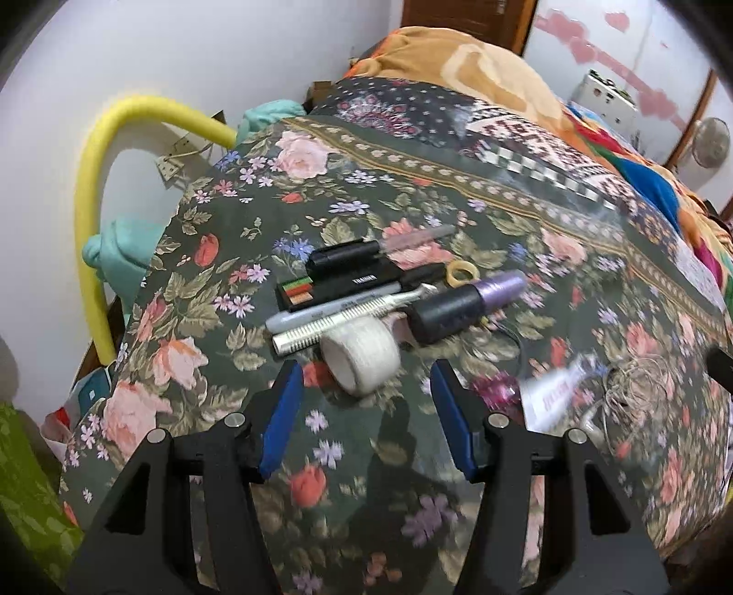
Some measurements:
Find the depth of the white tape roll near 359,356. [millimeters] Roughly is fine. Say it as you would aloud. One hundred twenty-one millimetres.
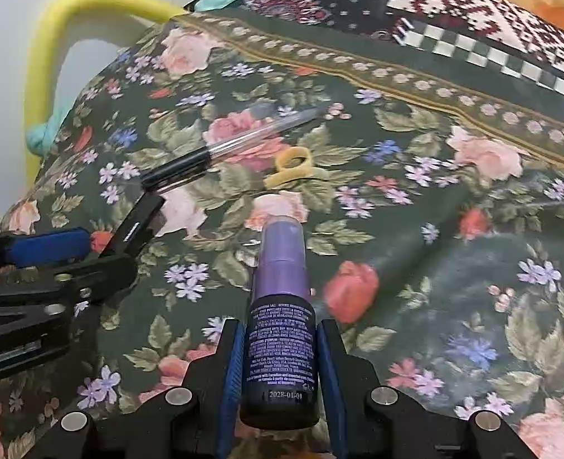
Find the depth of the pen near 230,151. [millimeters] Roughly is fine. Say it as you would aloud. Two hundred twenty-three millimetres.
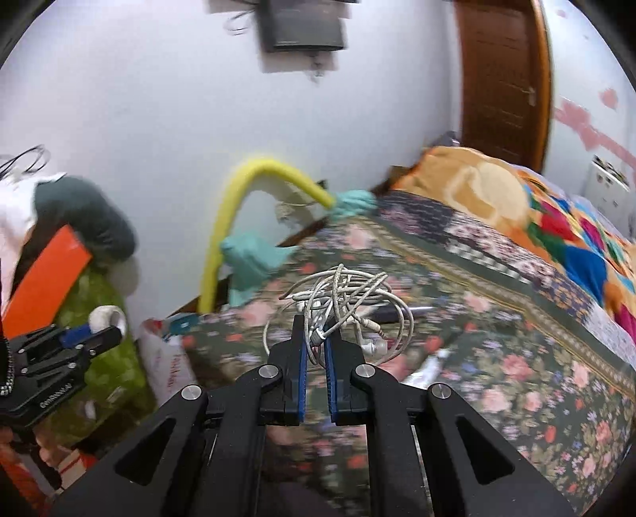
Find the depth of the spot at 278,208. [millimeters] Roughly is fine. Say it as you would aloud. One thousand one hundred millimetres.
